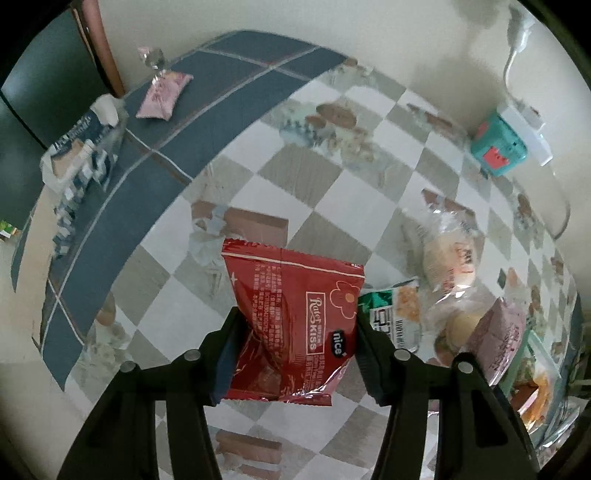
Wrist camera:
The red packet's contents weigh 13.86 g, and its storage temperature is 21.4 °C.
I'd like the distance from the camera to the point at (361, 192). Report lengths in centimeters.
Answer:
roughly 21.4 cm
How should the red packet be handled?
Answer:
Grip it gently by its sides.
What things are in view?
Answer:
A red packet, several other plastic packages, a pink wrapper, a crumpled blue and white package, a teal object, a white plug with a cable, and a black gripper.
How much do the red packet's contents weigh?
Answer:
13.86 g
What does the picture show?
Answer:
A black gripper reaches toward a red packet on a checkered surface with a blue border, with other packages scattered around.
